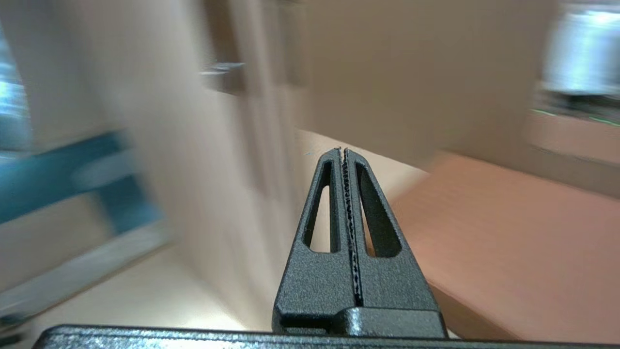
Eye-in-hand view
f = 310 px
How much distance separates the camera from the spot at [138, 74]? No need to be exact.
666mm.
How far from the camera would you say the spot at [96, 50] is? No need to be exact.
824mm.
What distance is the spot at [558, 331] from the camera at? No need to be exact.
427mm.
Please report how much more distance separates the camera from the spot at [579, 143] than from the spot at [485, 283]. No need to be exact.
181mm.
